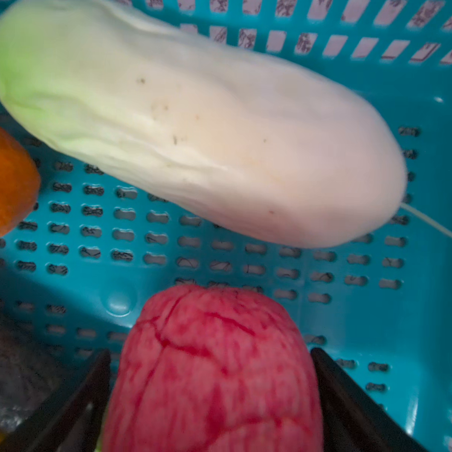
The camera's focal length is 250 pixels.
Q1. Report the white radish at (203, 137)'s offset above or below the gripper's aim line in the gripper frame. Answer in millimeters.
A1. up by 75 mm

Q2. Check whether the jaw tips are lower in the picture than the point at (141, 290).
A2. yes

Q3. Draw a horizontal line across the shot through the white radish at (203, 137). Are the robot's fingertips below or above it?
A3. below

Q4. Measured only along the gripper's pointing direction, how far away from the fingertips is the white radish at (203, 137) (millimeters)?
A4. 9 mm

